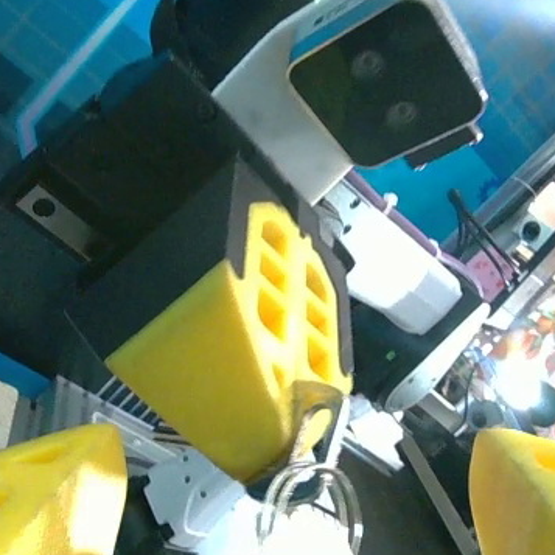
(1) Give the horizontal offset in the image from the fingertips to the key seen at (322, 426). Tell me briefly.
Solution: 5 mm right.
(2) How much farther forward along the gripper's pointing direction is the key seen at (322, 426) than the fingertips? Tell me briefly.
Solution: Around 26 mm to go.
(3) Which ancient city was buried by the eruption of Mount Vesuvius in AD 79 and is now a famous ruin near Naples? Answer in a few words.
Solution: The Roman city of Pompeii
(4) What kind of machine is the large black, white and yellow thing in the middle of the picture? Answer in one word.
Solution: Robot
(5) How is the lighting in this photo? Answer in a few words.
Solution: Uneven, with bright glare spots
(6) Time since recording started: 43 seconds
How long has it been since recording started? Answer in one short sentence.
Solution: It has been 43 seconds since recording started.
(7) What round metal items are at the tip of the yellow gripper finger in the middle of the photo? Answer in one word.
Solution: Rings
